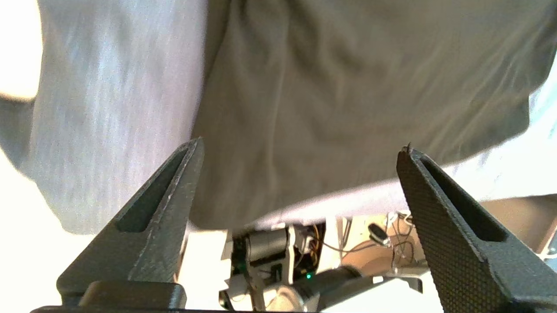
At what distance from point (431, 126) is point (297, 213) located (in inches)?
6.91

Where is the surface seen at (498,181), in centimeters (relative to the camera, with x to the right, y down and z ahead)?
(38.4, 4.4, 49.3)

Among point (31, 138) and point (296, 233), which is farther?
point (296, 233)

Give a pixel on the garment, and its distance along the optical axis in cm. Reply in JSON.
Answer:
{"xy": [331, 95], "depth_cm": 23.2}

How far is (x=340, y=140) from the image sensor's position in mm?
255

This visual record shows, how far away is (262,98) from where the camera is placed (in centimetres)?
19.5

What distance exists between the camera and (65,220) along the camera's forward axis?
0.22 metres

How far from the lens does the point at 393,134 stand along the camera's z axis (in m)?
0.29

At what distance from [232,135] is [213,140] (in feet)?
0.04

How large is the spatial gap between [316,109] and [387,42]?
9.2 cm

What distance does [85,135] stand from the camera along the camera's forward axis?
18.0 centimetres

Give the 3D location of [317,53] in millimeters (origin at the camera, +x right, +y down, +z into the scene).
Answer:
(29, -77, 213)

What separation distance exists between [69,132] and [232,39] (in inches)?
4.62

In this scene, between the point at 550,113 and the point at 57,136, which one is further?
the point at 550,113

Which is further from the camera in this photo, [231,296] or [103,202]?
[231,296]

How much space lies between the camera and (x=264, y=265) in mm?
775

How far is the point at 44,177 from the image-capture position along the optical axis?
19.4cm

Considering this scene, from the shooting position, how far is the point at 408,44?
0.847 feet
